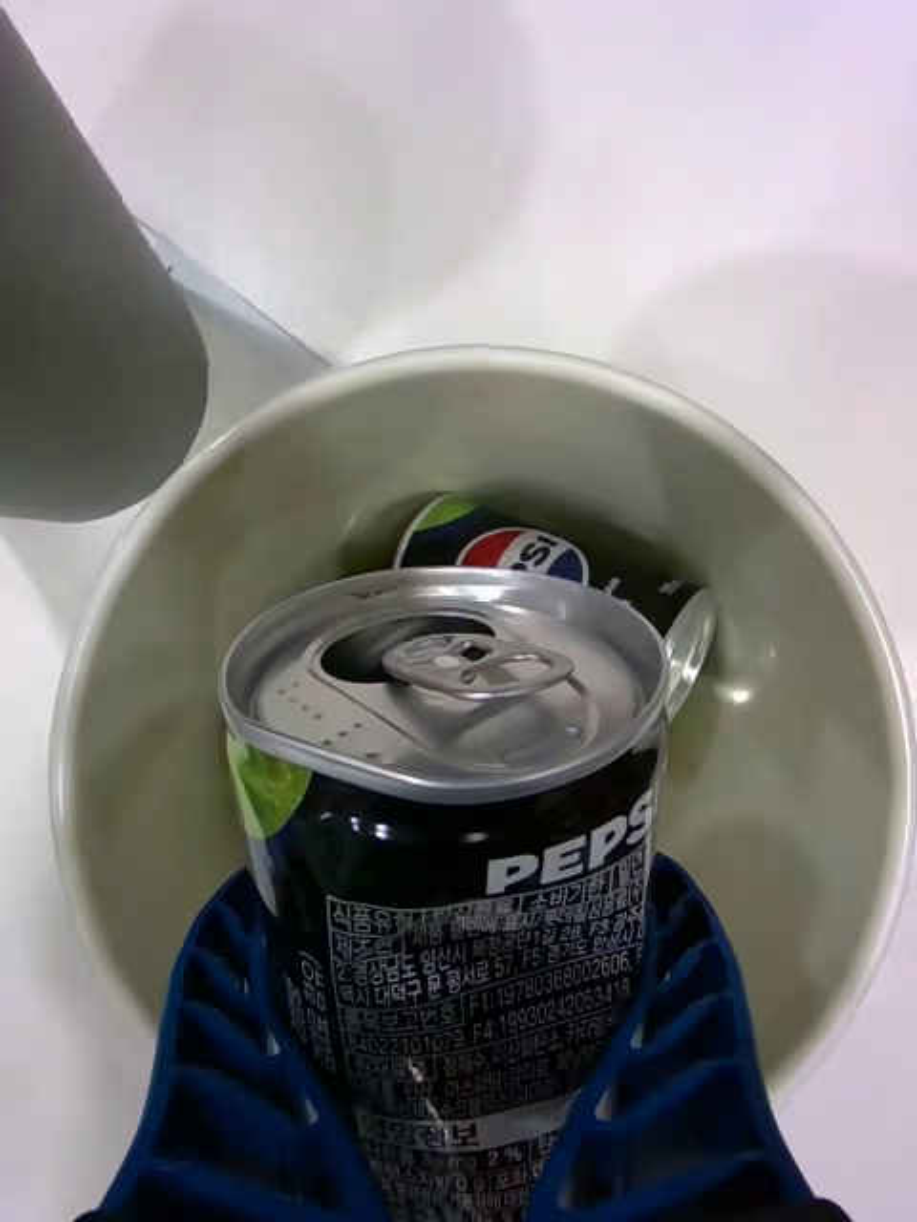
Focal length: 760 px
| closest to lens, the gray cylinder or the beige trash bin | the beige trash bin |
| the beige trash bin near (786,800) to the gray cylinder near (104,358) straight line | 29.5 cm |
